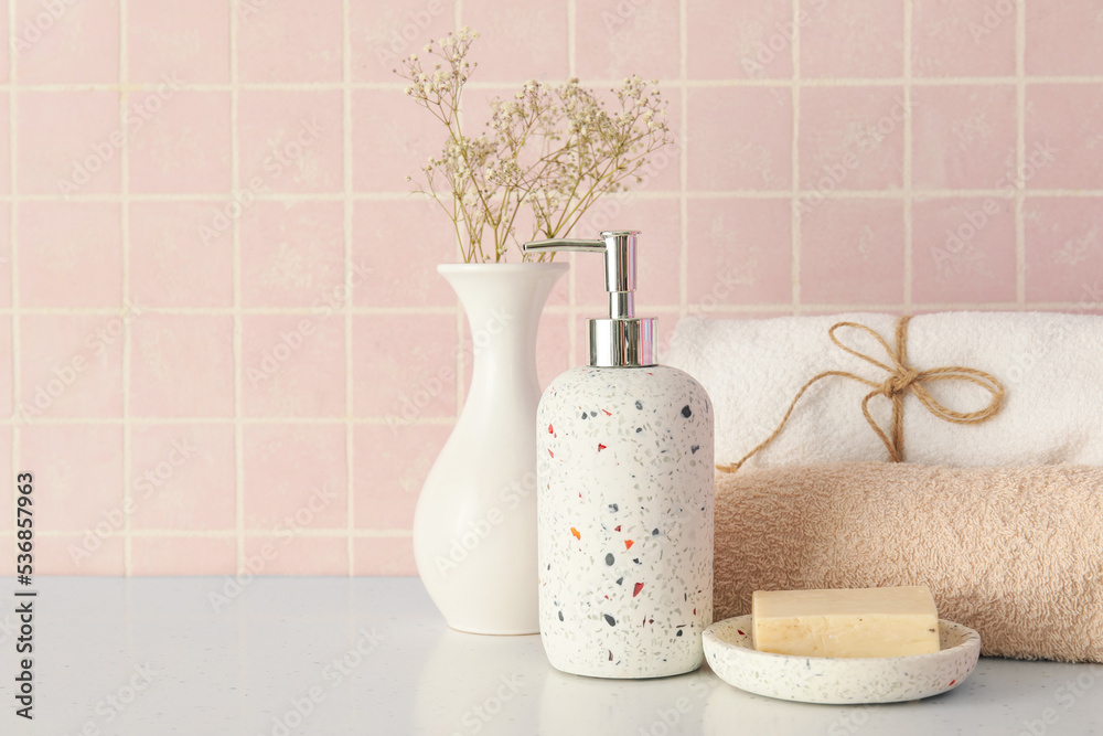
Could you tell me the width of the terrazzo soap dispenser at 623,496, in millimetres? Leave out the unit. 70
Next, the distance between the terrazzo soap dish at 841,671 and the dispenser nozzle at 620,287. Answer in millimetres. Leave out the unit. 179
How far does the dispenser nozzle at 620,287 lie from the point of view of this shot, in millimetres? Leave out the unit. 656
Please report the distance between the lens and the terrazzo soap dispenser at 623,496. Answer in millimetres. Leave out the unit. 634
